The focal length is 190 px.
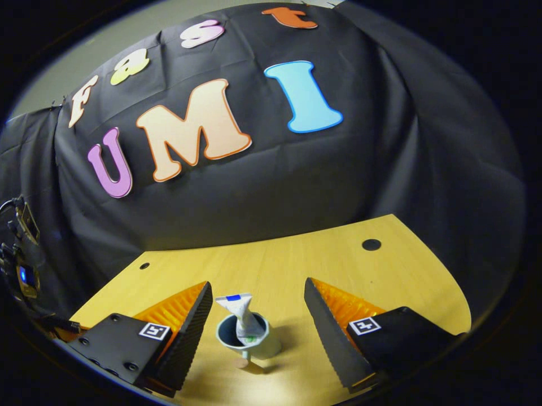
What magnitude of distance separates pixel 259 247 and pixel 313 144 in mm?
398

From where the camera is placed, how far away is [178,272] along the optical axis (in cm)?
49.2

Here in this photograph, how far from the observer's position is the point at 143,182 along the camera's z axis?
54.8cm

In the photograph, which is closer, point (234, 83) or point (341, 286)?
point (341, 286)

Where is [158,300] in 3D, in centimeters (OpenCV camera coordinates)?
(-30.0, 30.3, 35.5)

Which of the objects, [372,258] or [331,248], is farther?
[331,248]

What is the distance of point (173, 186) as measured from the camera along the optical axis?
0.566 meters

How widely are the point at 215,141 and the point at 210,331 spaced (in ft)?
1.880

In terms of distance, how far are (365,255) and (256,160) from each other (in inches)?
16.70

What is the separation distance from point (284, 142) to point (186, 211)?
1.390ft

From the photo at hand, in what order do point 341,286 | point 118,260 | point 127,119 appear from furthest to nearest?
point 118,260, point 127,119, point 341,286

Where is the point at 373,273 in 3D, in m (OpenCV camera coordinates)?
(0.226, 0.170, 0.320)

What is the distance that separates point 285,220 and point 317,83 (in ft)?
1.711

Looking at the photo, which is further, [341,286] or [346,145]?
[346,145]

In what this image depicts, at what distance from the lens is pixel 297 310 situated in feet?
0.943

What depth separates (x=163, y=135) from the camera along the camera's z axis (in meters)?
0.497

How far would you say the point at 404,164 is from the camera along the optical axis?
499mm

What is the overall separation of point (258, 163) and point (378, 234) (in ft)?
1.403

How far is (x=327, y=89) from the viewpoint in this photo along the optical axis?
0.445 metres

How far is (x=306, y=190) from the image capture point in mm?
550

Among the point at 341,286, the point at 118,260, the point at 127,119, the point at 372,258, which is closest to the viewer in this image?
the point at 341,286

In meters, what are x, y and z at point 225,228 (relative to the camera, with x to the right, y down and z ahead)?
(-0.157, 0.099, 0.610)

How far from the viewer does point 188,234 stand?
627mm
